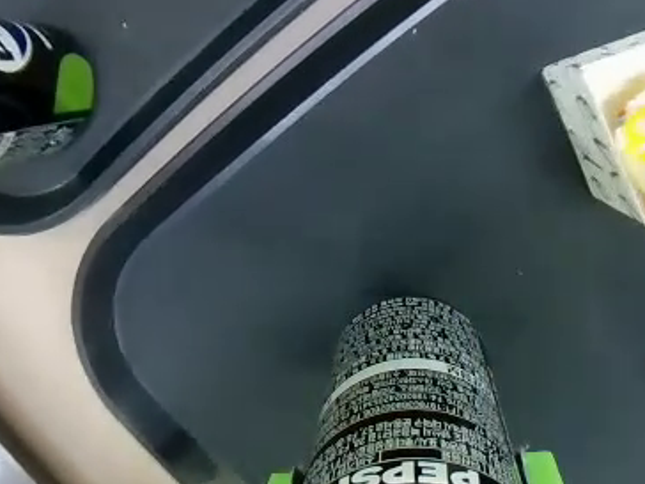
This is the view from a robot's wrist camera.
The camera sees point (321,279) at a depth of 9 inches.
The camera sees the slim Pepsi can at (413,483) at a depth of 4 inches.
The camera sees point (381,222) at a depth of 9 inches.
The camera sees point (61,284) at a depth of 10 inches.
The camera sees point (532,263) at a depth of 9 inches.
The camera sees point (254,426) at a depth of 10 inches.
